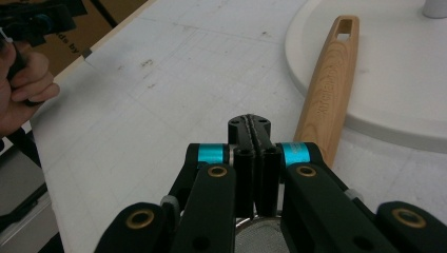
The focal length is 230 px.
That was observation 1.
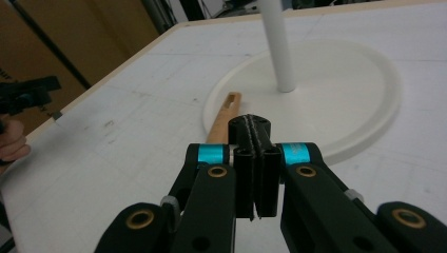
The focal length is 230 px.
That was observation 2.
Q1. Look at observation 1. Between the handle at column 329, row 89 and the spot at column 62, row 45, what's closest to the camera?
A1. the handle at column 329, row 89

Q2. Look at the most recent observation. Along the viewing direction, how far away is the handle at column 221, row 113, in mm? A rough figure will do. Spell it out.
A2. two hundred thirty-six millimetres

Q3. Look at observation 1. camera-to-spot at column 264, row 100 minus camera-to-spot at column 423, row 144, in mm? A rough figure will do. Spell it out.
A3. sixty-six millimetres

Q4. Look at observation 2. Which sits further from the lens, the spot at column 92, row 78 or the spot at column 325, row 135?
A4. the spot at column 92, row 78

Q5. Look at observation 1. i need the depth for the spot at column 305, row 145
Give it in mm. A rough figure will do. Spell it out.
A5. eighty-four millimetres

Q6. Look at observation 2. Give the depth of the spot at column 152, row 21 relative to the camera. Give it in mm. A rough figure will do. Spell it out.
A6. two thousand one hundred forty-five millimetres

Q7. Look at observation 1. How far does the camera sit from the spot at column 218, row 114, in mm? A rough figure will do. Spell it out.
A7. one hundred ninety-four millimetres

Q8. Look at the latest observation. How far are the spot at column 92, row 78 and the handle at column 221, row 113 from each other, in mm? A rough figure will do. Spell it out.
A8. one thousand nine hundred ninety-eight millimetres

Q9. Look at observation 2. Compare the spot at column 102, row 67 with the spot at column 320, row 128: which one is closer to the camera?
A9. the spot at column 320, row 128

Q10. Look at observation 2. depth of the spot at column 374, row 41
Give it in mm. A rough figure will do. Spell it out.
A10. two hundred eighty-three millimetres

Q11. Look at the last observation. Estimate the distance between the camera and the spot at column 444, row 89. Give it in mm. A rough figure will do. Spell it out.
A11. two hundred one millimetres

